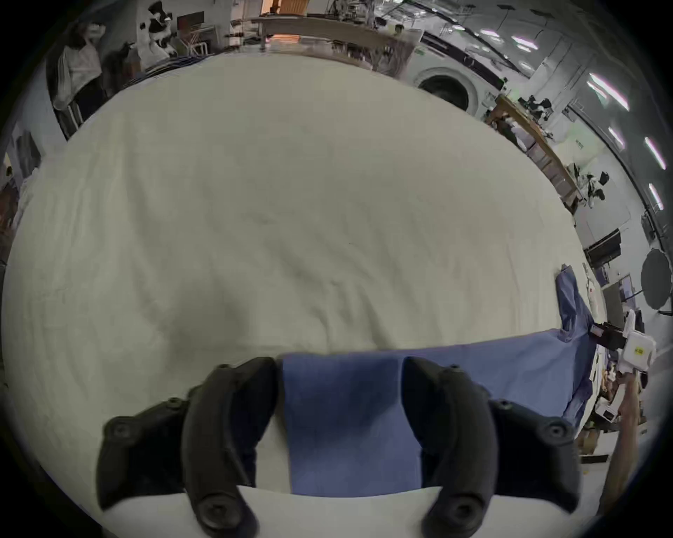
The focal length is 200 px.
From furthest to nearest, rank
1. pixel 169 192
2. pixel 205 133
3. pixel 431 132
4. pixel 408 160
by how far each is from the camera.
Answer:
pixel 431 132
pixel 408 160
pixel 205 133
pixel 169 192

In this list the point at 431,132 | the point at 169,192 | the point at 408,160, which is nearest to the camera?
the point at 169,192

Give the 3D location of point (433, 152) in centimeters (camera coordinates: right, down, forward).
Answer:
(13.9, -17.0, 23.5)

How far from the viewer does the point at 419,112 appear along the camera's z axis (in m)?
0.306

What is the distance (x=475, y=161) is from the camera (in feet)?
0.905

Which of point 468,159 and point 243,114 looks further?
point 468,159

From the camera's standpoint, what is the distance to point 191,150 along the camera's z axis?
142 millimetres

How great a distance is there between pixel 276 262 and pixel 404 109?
0.377 meters

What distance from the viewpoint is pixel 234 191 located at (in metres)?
0.138

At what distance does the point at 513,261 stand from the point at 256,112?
379 mm

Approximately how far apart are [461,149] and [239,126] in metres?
0.362

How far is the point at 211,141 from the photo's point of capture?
15.0 cm

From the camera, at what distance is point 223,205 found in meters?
0.133

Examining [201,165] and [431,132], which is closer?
[201,165]

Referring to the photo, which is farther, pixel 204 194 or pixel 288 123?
pixel 288 123

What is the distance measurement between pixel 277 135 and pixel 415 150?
0.570ft

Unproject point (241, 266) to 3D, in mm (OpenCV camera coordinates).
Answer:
(-67, -2, 131)

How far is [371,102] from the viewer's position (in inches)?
10.37

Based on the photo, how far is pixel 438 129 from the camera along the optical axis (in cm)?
29.0

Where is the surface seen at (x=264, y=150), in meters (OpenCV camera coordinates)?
(-0.068, -0.112, 0.159)

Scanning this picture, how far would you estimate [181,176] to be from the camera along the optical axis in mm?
130

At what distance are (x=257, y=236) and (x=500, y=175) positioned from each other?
460 mm

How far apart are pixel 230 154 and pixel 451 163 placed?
288mm
